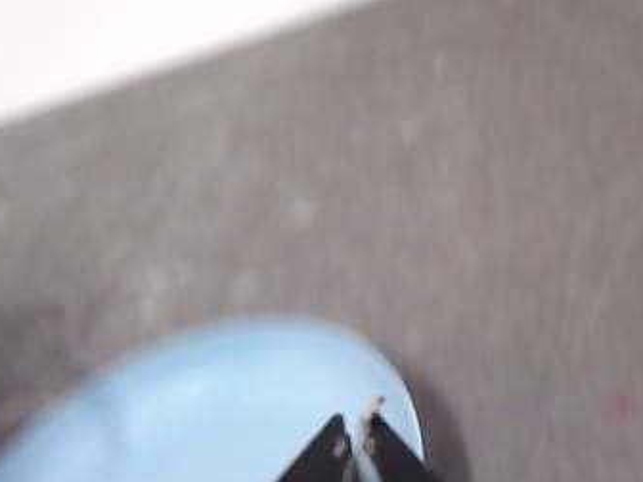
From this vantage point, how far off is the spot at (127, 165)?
Approximately 66.1 cm
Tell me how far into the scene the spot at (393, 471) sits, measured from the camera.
Approximately 10.6 cm
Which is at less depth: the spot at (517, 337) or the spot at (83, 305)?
The spot at (517, 337)
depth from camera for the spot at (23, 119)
Approximately 86.3 cm
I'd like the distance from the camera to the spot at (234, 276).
Approximately 46.8 cm
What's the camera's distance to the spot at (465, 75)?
Approximately 56.1 cm
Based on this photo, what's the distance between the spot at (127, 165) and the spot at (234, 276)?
Approximately 23.0 cm
